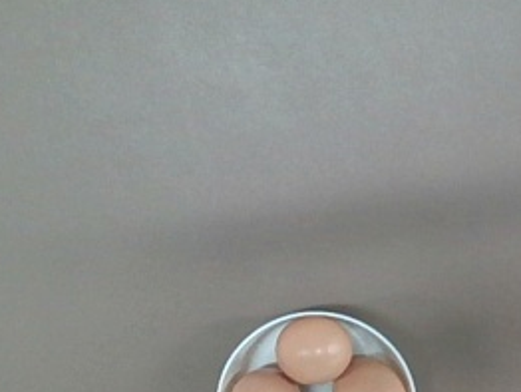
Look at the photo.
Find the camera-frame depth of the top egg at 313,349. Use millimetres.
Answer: 453 millimetres from the camera.
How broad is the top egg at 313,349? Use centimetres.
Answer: Approximately 4.5 centimetres.
